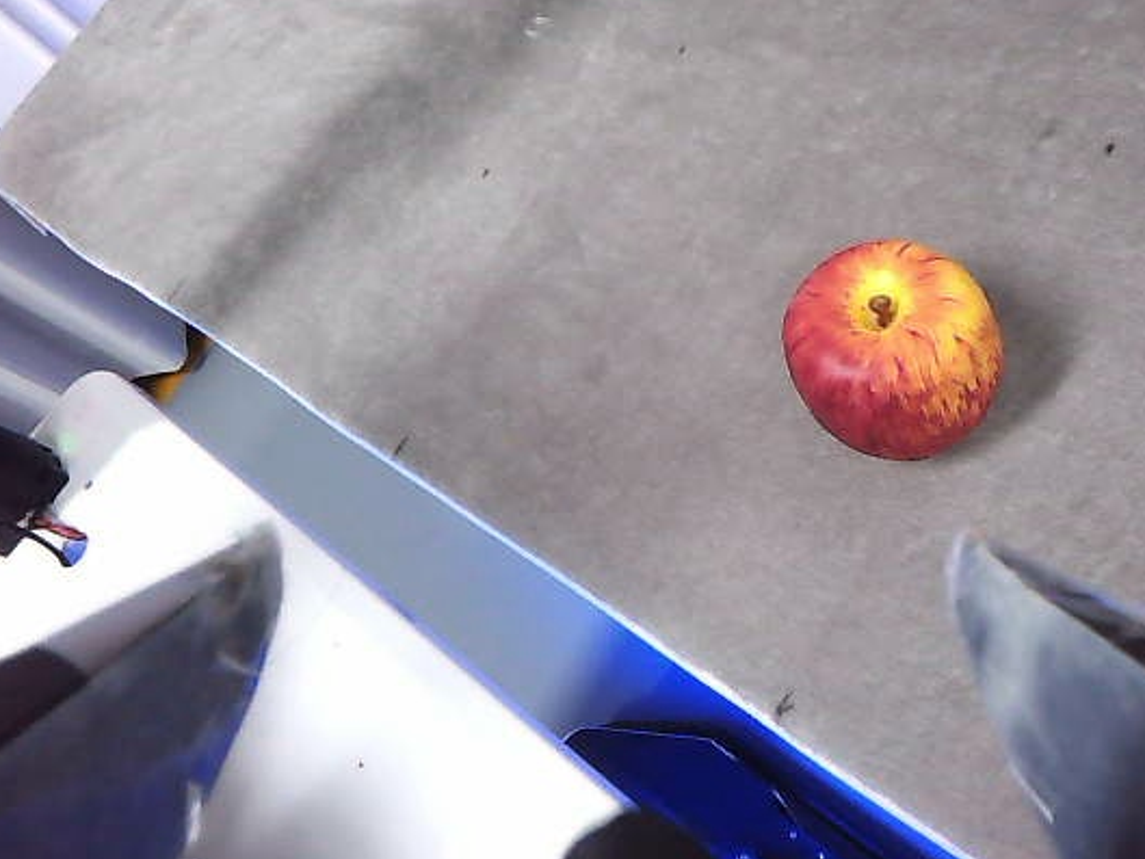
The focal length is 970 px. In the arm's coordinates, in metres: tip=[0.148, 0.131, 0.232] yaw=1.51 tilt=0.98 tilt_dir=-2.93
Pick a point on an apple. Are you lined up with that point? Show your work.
Apple: pixel (892, 345)
Going straight down, the gripper lands at: (873, 801)
Gap right in the picture ≈ 0.033 m
Gap up in the picture ≈ 0.122 m
Picture right, in the arm's axes = (cos(yaw), sin(yaw)) = (cos(1.51), sin(1.51)) = (0.061, 0.998)
Picture up, in the arm's axes = (-sin(yaw), cos(yaw)) = (-0.998, 0.061)
Move = gap right * picture right + gap up * picture up = 0.033 * (0.061, 0.998) + 0.122 * (-0.998, 0.061) = (-0.120, 0.040) m
New position = tip + move = (0.148, 0.131) + (-0.120, 0.040) = (0.028, 0.171) m
Distance to move = sqrt((-0.120)^2 + 0.040^2) = 0.126 m
Lined up (within 0.02 m)? 0.126 >= 0.02, so no
